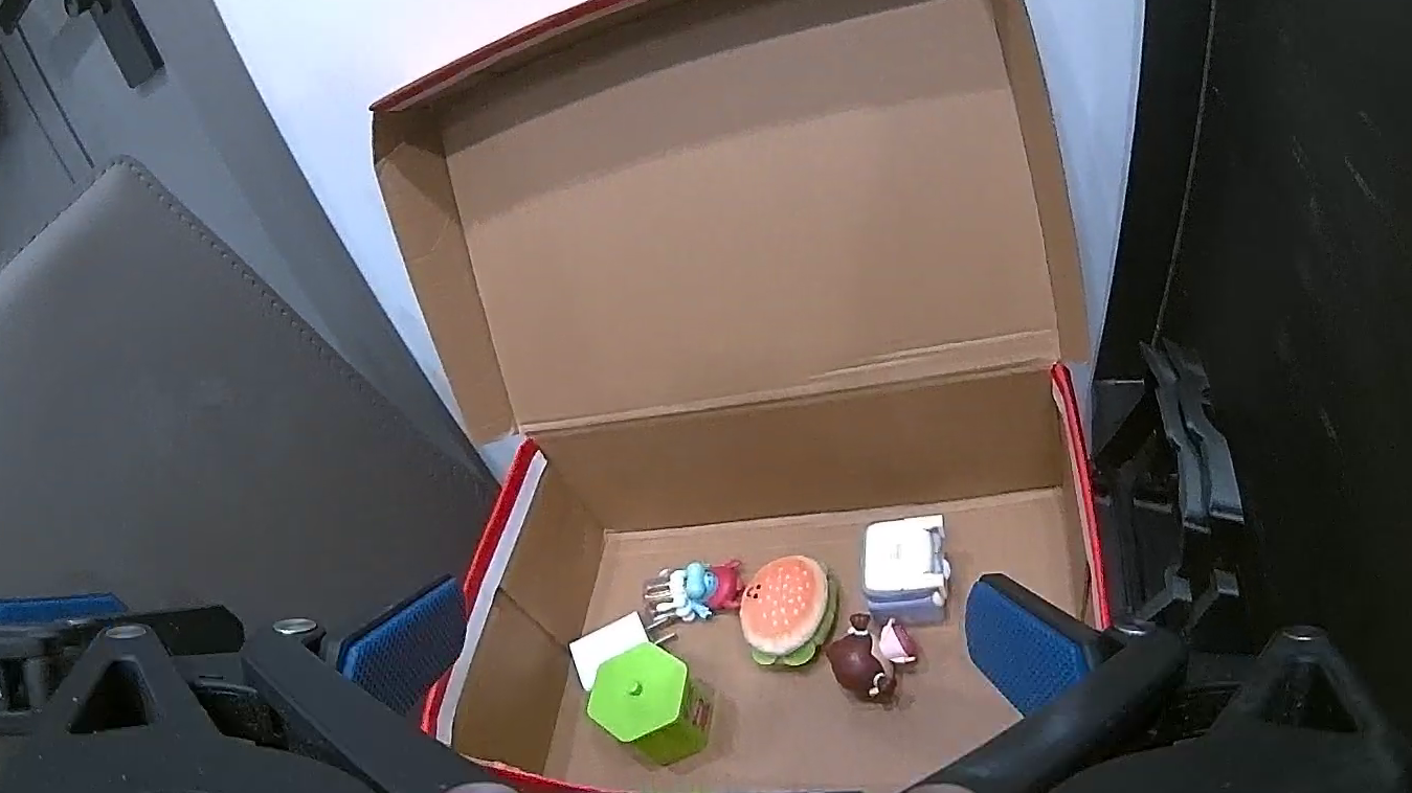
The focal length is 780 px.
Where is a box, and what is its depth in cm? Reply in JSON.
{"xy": [734, 231], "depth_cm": 36.6}
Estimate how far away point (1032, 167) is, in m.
0.313
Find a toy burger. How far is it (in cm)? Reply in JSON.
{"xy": [786, 614], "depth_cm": 38.6}
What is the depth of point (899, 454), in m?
0.403
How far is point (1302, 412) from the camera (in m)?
0.228
